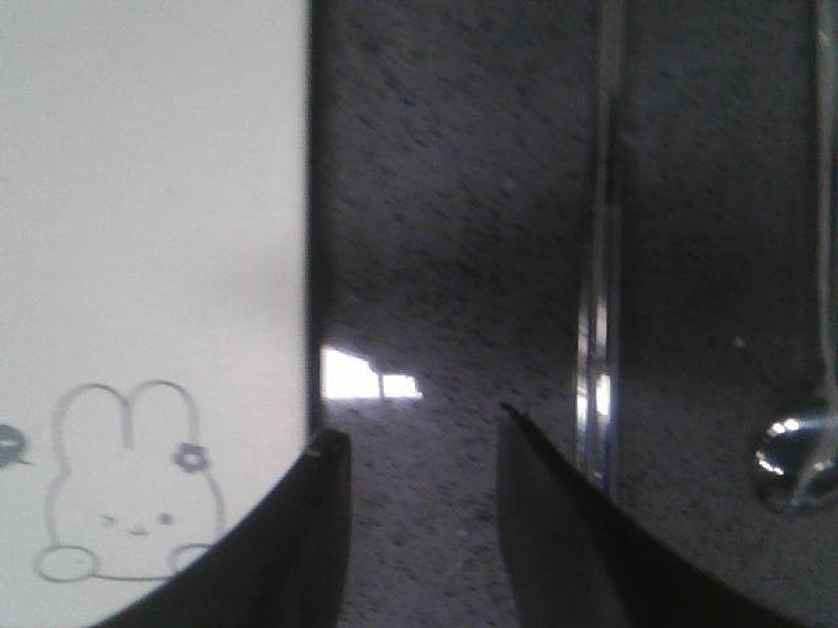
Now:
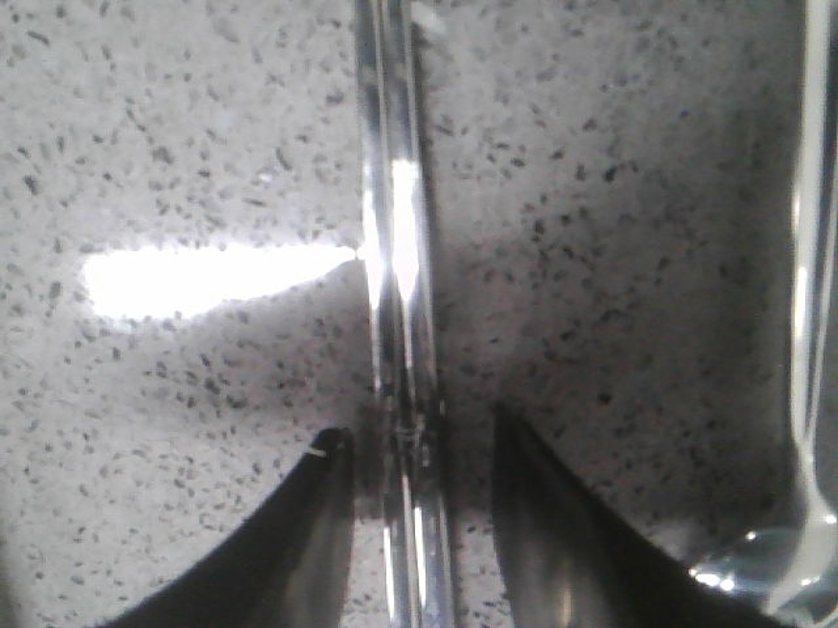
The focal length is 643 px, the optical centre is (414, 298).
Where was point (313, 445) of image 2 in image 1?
on the gripper
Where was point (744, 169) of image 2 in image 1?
[794, 213]
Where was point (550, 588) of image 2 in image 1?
on the gripper
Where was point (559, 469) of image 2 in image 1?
on the gripper
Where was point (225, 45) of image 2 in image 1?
[518, 142]
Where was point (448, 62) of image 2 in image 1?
[637, 153]
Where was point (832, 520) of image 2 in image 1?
out of view
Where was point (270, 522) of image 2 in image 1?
on the gripper
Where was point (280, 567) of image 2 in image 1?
on the gripper
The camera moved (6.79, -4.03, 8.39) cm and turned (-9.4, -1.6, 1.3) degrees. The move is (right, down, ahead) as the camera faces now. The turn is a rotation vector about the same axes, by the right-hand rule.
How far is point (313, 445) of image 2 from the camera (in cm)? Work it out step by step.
Same point in image 1: it moves with the camera, so can't triangulate
Depth by eye ≈ 10.4 cm
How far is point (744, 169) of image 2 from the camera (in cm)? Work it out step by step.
Same point in image 1: (794, 213)
Lens distortion: small
With the camera's turn undone = (794, 213) rotated by (9.4, 1.6, -1.3) degrees = (830, 90)
Disparity in x = 830 - 744 = 86 px
Pixels from centre = 830 - 414 = 416 px
Depth = (focal length * move right - pixels from centre * move ahead) / disparity = (643 * 6.79 - 416 * 8.39) / 86 = (4365.97 - 3490.24) / 86 = 875.73 / 86 = 10.2 cm
